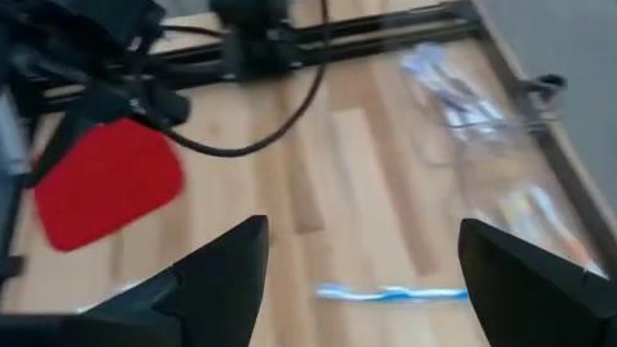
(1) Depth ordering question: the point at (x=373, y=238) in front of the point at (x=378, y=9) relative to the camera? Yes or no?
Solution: yes
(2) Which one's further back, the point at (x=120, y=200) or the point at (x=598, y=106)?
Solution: point at (x=598, y=106)
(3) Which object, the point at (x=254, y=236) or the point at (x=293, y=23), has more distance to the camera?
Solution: point at (x=293, y=23)
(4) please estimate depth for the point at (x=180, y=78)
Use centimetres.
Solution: 65.4
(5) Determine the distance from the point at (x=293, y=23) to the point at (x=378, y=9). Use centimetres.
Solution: 15.6
